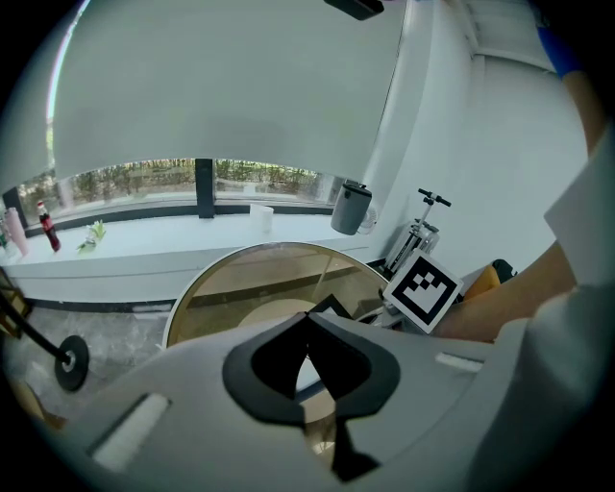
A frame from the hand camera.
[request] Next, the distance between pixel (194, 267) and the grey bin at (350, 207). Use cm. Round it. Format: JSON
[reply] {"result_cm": 81}
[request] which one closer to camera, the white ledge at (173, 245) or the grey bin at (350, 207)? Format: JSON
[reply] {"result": "white ledge"}
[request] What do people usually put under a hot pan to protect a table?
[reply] A trivet
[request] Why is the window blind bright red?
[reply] It isn't red; it's pale grey
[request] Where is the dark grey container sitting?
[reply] It is on the white ledge by the window, to the right of the white cup.
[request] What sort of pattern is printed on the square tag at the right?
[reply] Black and white blocky squares
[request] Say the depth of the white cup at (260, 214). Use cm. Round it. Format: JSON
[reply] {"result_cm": 62}
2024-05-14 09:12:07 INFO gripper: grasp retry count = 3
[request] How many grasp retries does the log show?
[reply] 3 retries
